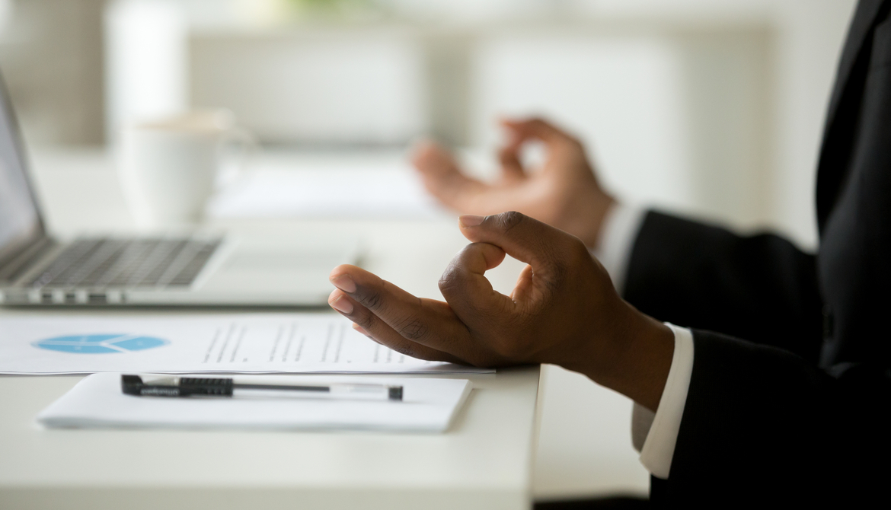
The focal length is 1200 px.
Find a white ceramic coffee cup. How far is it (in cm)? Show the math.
Pixel: (177, 164)
Opposite edges: (129, 208), (232, 116)
Span in pixels = √((232 - 129)² + (208 - 116)²) = 138 px
True span ≈ 12.1 cm
Distance from the camera = focal length × true span / span in pixels = 1200 × 12.1 / 138 = 105.2 cm
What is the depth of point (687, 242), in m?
1.010
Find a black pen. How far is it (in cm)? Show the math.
Pixel: (251, 390)
Opposite edges: (120, 384), (401, 393)
Span in pixels = √((401 - 120)² + (393 - 384)²) = 281 px
True span ≈ 13.7 cm
Distance from the camera = focal length × true span / span in pixels = 1200 × 13.7 / 281 = 58.5 cm
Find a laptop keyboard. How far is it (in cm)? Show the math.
Pixel: (127, 263)
Opposite edges: (27, 283), (213, 253)
Span in pixels = √((213 - 27)² + (283 - 253)²) = 188 px
True span ≈ 12.9 cm
Distance from the camera = focal length × true span / span in pixels = 1200 × 12.9 / 188 = 82.3 cm
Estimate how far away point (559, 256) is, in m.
0.616
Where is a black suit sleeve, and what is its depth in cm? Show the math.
Pixel: (727, 283)
Opposite edges: (633, 253), (822, 313)
Span in pixels = √((822 - 633)² + (313 - 253)²) = 198 px
True span ≈ 16.3 cm
Distance from the camera = focal length × true span / span in pixels = 1200 × 16.3 / 198 = 98.8 cm
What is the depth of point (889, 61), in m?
0.789
